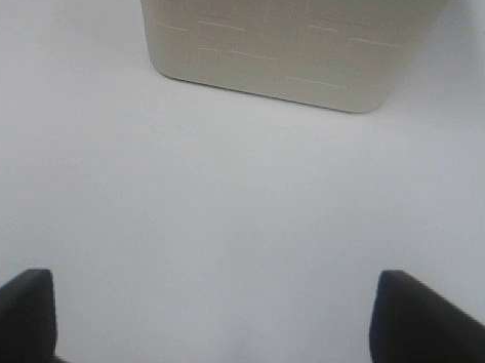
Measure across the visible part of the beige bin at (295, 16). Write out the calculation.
Actual span ≈ 17.9 cm
Edges: (145, 29), (428, 29)
Span in pixels = 428 − 145 = 283 px
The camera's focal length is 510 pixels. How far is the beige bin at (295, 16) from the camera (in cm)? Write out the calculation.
Depth = focal length × actual span / span in pixels = 510 × 17.9 / 283 = 32.3 cm
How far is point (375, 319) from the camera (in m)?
0.119
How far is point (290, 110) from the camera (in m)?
0.386
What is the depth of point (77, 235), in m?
0.312
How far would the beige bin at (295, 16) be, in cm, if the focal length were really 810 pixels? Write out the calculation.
Depth = focal length × actual span / span in pixels = 810 × 17.9 / 283 = 51.2 cm
